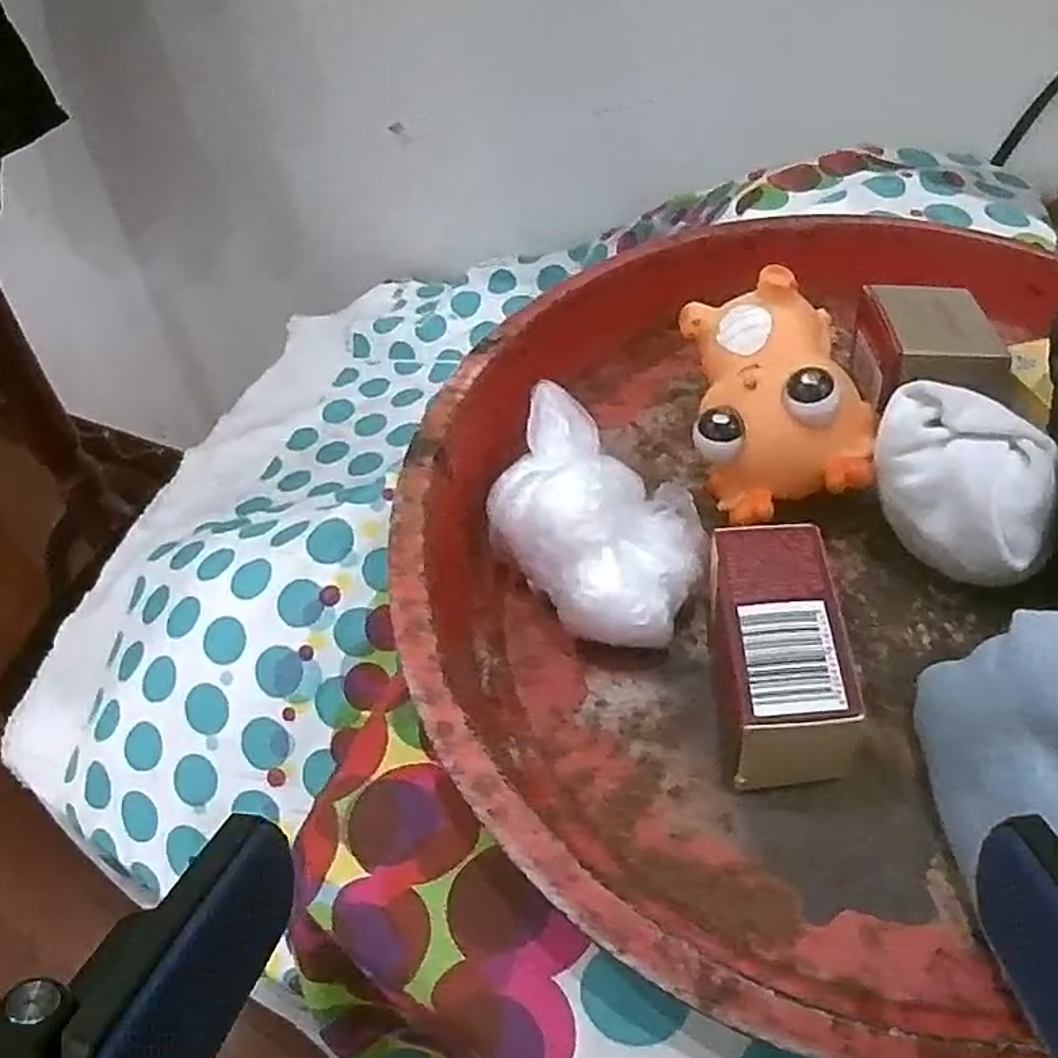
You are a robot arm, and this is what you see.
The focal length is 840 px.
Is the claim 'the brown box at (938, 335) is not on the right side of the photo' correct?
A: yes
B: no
B
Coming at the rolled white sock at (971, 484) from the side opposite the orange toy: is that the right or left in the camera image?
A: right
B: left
A
